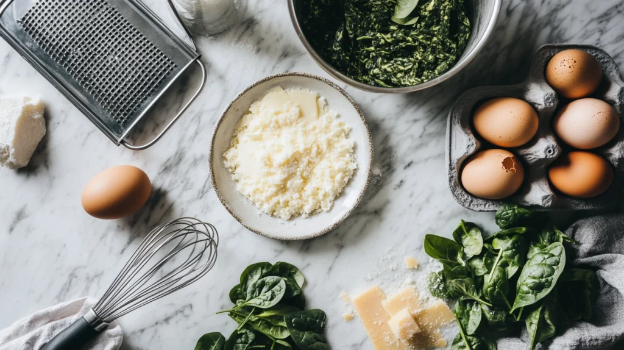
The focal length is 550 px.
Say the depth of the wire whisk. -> About 470 mm
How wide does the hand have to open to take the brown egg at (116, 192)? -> About 40 mm
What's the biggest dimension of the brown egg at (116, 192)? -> About 57 mm
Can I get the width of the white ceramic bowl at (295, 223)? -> About 139 mm
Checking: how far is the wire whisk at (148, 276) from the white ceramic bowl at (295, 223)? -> About 136 mm
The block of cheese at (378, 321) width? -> About 23 mm
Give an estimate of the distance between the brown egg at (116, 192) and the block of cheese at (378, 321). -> About 239 mm
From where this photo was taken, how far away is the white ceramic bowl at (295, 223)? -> About 455 mm
